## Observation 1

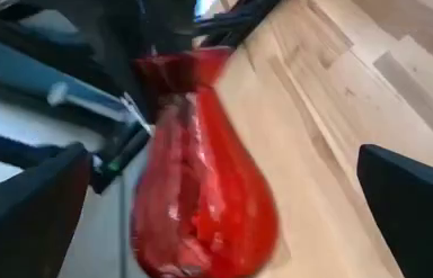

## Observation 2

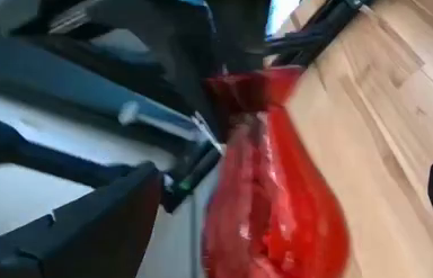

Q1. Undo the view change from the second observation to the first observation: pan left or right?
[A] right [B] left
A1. [B] left

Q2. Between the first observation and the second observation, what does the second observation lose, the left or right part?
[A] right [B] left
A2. [A] right

